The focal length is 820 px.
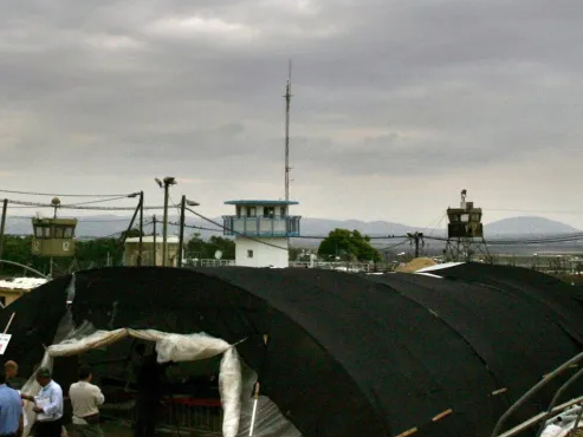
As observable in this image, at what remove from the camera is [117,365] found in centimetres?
1627

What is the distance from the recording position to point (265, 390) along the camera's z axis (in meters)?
10.5

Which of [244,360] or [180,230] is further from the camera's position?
[180,230]

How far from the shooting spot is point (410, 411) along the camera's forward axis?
10164 millimetres

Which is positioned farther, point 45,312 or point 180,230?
point 180,230

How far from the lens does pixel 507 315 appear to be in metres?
15.6

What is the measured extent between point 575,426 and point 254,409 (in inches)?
219

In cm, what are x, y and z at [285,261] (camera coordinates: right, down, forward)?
(-30, 226, 4338)

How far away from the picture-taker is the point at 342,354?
10189 mm

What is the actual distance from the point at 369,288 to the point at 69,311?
4798 millimetres

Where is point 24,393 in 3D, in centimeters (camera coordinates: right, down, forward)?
(-382, 251, 1196)

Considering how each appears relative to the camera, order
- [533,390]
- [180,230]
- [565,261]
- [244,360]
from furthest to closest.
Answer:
[565,261], [180,230], [244,360], [533,390]

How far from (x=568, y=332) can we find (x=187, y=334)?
8986mm

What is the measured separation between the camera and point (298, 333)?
10428 mm

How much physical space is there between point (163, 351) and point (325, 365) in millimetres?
2512

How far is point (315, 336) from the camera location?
33.8 feet

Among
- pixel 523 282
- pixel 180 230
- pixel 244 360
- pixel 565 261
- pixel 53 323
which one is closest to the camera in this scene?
pixel 244 360

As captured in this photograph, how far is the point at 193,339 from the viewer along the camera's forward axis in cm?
1118

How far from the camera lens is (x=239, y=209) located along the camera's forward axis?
45061 millimetres

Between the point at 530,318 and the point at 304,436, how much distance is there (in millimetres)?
7764

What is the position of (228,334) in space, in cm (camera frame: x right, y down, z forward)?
(-83, 154, 1101)

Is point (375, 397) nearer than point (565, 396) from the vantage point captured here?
Yes

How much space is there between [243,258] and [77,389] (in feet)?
113
